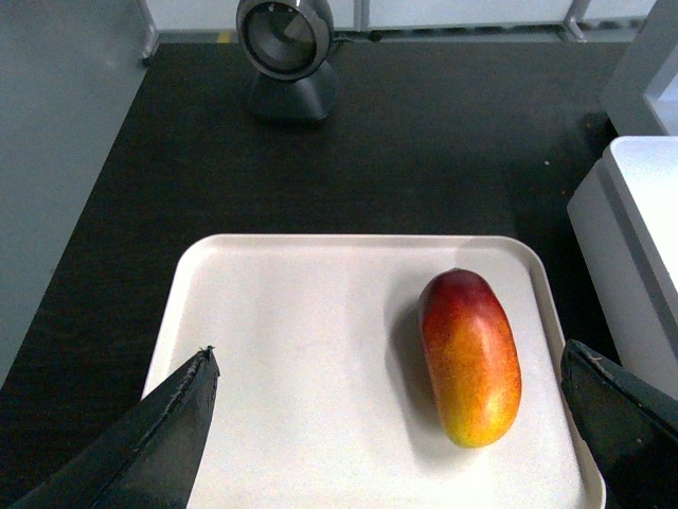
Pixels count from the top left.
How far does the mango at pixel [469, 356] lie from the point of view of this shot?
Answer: 26.0cm.
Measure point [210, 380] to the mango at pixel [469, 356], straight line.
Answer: 19.5cm.
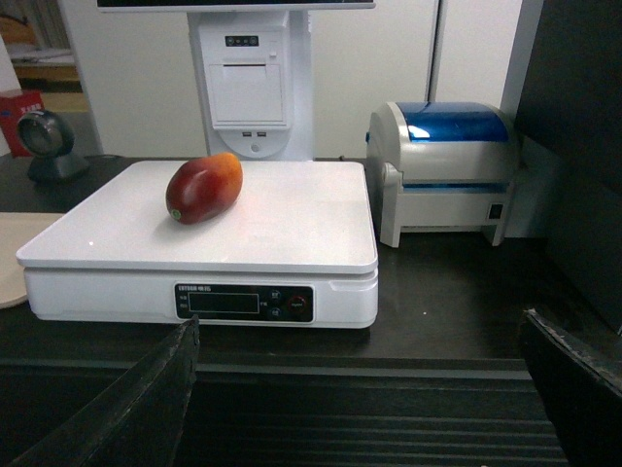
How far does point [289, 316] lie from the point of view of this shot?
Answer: 37.5cm.
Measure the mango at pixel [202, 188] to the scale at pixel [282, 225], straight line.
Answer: 9.1cm.
